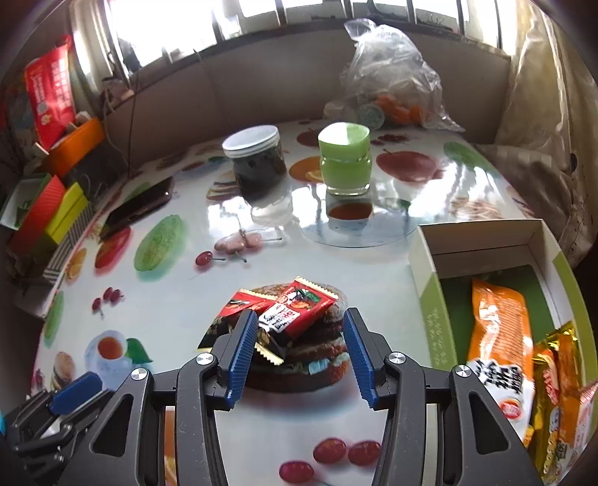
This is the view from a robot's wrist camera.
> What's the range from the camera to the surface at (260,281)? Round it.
18 cm
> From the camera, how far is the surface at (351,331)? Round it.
10 cm
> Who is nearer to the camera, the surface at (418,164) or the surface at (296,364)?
The surface at (296,364)
